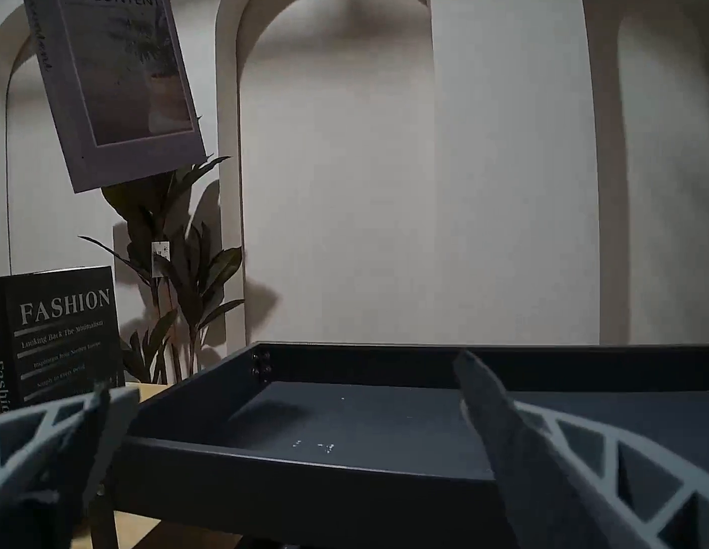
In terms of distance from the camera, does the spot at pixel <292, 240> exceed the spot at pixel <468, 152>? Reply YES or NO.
YES
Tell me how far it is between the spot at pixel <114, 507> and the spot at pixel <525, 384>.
0.48 m
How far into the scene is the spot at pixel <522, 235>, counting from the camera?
1.60 m
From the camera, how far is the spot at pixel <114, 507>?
0.34 m
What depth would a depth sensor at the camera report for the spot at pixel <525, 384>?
0.61 m
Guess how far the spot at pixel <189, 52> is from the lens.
1.76 m
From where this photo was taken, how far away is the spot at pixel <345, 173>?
1.88 m
